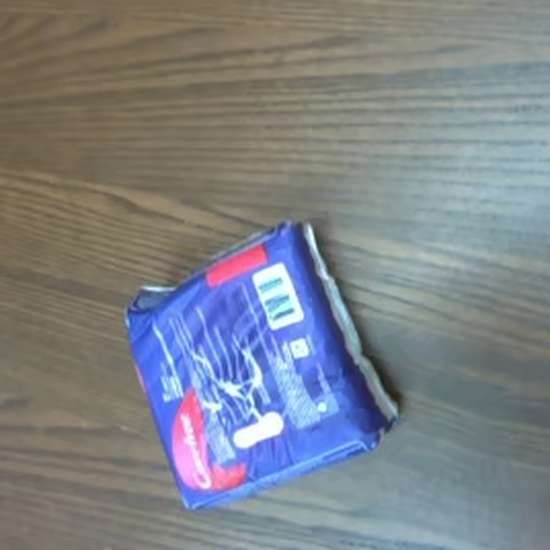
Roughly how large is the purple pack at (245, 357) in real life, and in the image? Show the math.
Real size ≈ 12.1 cm
Edge pixels: (206, 270), (299, 476)
Apparent size = √((299 − 206)² + (476 − 270)²) = 226 px
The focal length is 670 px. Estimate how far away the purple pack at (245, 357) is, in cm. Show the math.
Depth = focal length × real size / apparent size = 670 × 12.1 / 226 = 35.9 cm
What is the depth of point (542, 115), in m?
0.376
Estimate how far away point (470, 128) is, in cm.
39.0
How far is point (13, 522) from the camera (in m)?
0.483
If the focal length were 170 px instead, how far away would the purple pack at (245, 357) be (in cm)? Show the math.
Depth = focal length × real size / apparent size = 170 × 12.1 / 226 = 9.1 cm
